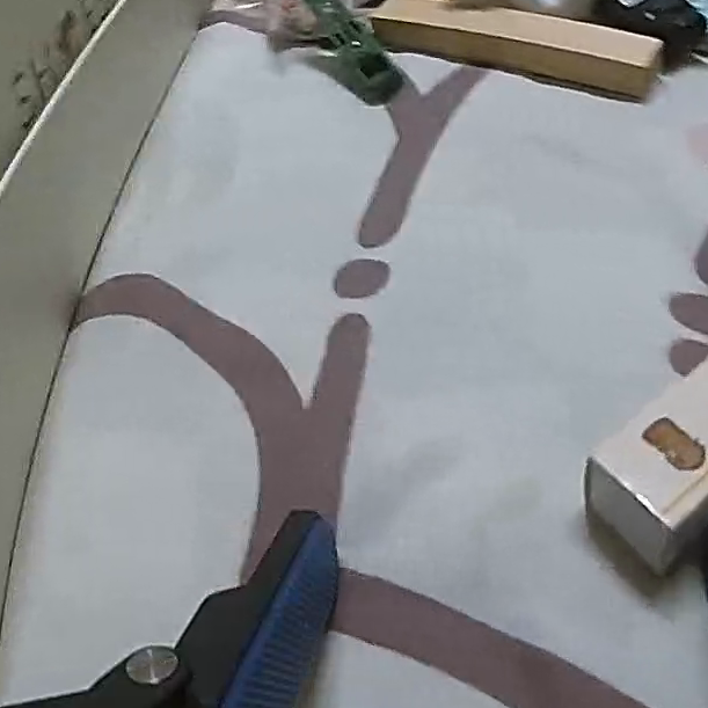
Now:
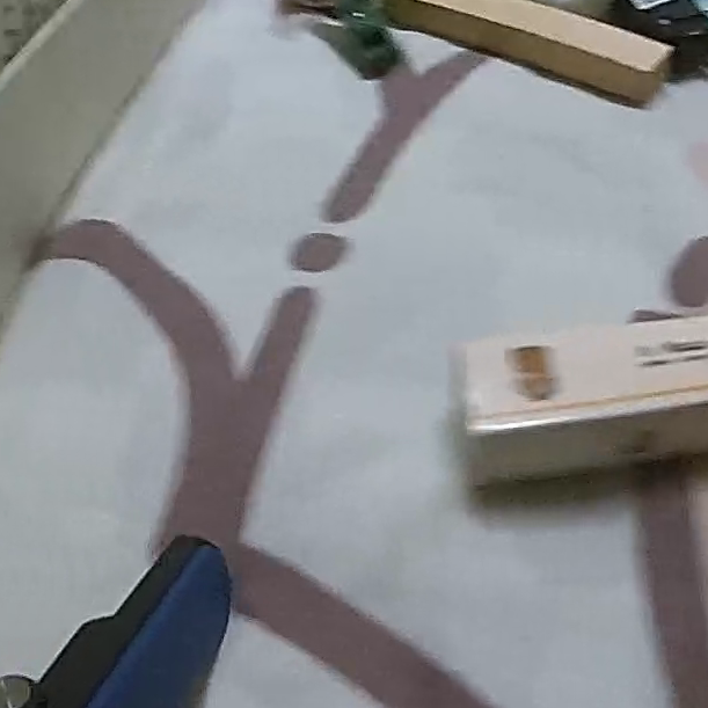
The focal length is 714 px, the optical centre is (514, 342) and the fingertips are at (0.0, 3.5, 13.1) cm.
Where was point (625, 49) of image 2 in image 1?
[617, 46]
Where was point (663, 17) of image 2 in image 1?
[648, 12]
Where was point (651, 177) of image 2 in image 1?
[660, 167]
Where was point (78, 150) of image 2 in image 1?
[100, 208]
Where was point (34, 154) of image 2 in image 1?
[62, 217]
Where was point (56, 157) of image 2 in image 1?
[81, 217]
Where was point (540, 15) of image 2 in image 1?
[531, 23]
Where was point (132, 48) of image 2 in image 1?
[136, 101]
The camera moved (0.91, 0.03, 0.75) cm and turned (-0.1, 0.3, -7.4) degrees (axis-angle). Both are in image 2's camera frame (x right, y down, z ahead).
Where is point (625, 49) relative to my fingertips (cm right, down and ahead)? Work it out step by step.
Same point in image 1: (617, 46)
Lens distortion: too large to triangulate
Estimated depth ≈ 19.3 cm
Right of the camera ≈ 3.2 cm
Down from the camera ≈ -8.5 cm
Offset = (right, down, depth) - fingertips = (3.2, -8.5, 19.3) - (0.0, 3.5, 13.1) = (3.2, -12.0, 6.2) cm
Would closing now pinch that exact spot? no
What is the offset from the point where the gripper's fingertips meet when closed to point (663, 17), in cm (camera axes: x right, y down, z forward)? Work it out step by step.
Same point in image 1: (648, 12)
Lens distortion: too large to triangulate
Estimated depth ≈ 20.6 cm
Right of the camera ≈ 4.7 cm
Down from the camera ≈ -10.3 cm
Offset = (right, down, depth) - fingertips = (4.7, -10.3, 20.6) - (0.0, 3.5, 13.1) = (4.7, -13.8, 7.5) cm
Would closing now pinch that exact spot? no
